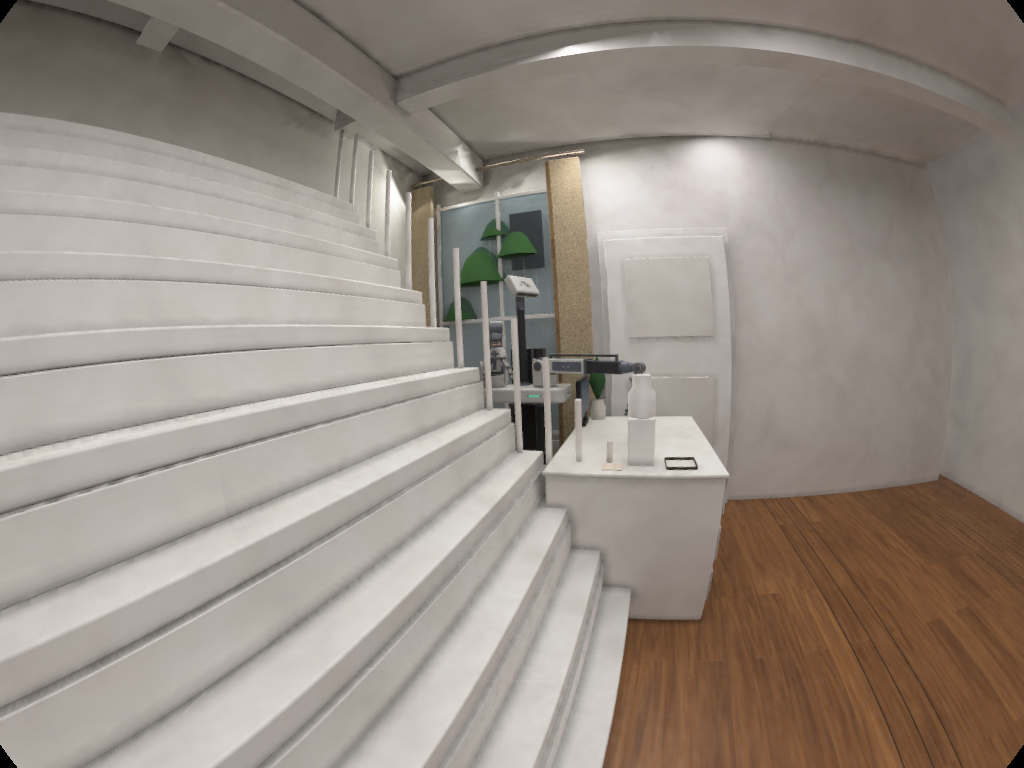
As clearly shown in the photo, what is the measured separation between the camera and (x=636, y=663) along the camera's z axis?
1233 millimetres

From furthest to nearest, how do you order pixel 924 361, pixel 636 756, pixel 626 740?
1. pixel 924 361
2. pixel 626 740
3. pixel 636 756

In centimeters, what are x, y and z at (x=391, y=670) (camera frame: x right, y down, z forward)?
(-24.7, 58.6, 59.0)

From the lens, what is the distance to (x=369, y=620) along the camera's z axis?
60.4 cm

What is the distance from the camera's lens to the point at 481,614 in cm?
89.8

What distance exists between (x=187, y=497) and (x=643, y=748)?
1496 mm

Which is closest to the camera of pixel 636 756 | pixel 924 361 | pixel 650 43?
pixel 636 756

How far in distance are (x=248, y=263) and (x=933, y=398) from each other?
4897 mm

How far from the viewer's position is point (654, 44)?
1.265 m

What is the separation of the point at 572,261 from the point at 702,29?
191.0 centimetres

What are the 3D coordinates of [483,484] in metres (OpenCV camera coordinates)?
(-0.107, 0.376, 1.377)

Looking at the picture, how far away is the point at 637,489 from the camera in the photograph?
146.6cm

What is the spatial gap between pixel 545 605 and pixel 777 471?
2.501 metres

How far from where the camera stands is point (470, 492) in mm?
1300

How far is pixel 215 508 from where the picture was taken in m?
0.559

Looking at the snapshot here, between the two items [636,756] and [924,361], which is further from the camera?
[924,361]

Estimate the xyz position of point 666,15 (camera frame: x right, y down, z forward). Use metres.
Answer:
(0.806, -1.923, 1.173)

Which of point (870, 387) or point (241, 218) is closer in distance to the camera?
point (241, 218)

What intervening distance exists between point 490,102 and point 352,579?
9.221ft

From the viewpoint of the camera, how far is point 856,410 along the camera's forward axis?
2237 millimetres

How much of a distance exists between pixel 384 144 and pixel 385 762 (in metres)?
3.523

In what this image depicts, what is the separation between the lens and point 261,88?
144.1cm

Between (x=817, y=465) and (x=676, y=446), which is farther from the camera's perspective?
(x=817, y=465)
